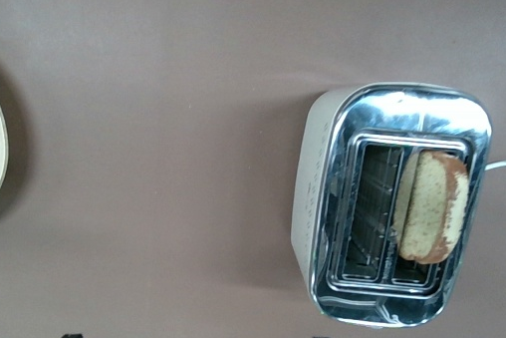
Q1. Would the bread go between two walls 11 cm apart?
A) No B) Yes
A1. B

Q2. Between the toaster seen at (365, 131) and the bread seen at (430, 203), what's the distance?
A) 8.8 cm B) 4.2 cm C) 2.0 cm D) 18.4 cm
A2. A

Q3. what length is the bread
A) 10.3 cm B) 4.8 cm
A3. A

